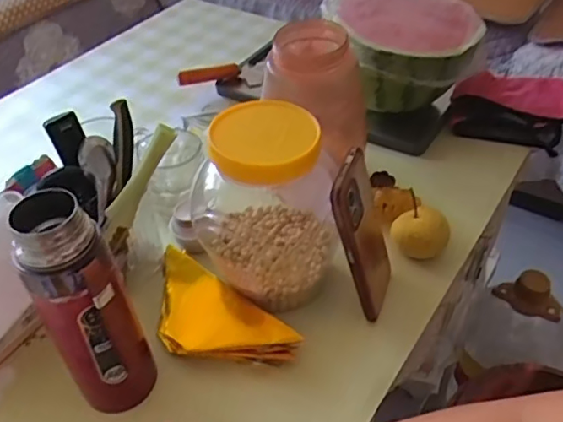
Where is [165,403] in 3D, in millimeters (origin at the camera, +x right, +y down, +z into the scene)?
(-106, 175, 507)

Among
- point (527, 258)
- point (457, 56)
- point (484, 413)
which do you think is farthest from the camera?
point (527, 258)

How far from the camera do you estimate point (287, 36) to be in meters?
0.597

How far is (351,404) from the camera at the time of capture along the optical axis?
50.4cm

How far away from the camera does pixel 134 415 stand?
1.647ft

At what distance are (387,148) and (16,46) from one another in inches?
39.62

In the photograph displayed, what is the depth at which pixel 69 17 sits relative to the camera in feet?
4.699

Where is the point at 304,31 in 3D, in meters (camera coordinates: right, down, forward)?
(0.024, -0.189, 0.588)

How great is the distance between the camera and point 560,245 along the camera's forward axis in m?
1.254

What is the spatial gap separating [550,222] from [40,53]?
4.261ft

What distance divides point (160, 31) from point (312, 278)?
0.689m

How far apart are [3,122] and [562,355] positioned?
95.4cm

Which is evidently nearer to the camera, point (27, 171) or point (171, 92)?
point (27, 171)

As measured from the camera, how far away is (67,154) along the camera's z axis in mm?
565

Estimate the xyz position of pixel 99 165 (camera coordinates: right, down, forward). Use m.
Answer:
(-0.188, -0.047, 0.576)

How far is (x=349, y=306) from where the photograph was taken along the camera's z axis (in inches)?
21.90

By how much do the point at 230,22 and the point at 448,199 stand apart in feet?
1.930

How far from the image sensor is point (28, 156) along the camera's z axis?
80.2 cm

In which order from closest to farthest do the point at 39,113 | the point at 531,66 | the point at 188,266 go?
the point at 188,266 → the point at 39,113 → the point at 531,66

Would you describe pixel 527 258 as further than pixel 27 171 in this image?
Yes

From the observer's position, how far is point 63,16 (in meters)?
1.419

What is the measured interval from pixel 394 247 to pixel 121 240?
0.286 meters

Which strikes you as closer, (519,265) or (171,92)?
(171,92)
